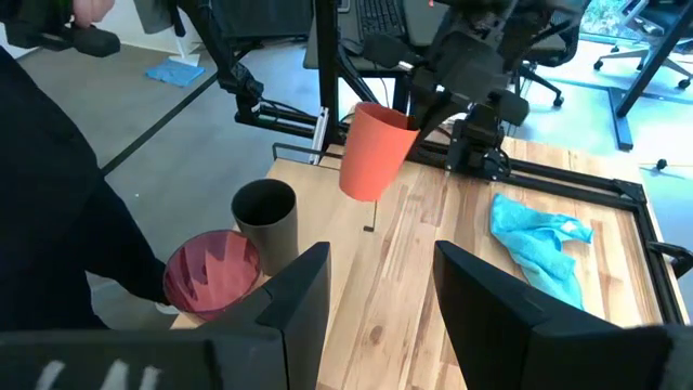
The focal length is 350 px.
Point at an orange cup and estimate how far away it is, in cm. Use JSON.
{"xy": [374, 153], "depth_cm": 38.7}
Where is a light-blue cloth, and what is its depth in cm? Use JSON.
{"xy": [536, 244], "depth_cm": 66.3}
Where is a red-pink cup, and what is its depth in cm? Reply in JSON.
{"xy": [211, 272], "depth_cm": 34.7}
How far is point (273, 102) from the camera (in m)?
1.008
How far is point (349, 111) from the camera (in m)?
1.018
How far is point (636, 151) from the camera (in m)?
2.395
